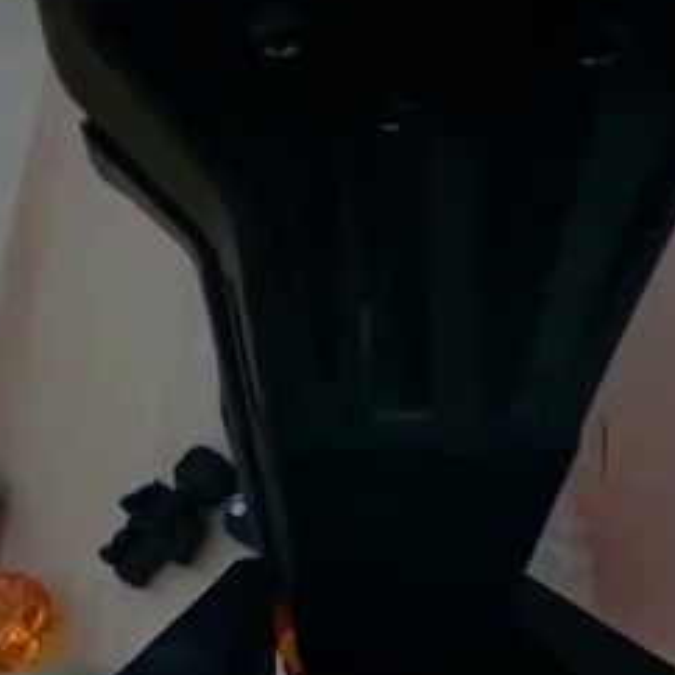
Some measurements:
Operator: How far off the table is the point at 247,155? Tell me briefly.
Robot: It's 5.4 in up.
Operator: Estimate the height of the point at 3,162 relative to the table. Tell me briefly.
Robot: It's 0.0 in up.
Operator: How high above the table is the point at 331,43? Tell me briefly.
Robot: Its height is 5.6 in.
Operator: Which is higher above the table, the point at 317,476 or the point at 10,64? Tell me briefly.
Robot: It's the point at 317,476.
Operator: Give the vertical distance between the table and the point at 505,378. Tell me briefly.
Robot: Its height is 4.9 in.
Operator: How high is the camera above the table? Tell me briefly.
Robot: The camera is at 7.2 in.
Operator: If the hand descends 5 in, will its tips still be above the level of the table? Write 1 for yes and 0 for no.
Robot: 0
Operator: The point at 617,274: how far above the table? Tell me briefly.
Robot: It's 4.9 in up.
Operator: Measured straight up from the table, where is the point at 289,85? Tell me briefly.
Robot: Its height is 5.5 in.
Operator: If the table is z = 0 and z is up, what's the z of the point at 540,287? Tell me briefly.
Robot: Its height is 5.0 in.
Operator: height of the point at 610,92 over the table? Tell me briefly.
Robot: Its height is 5.3 in.
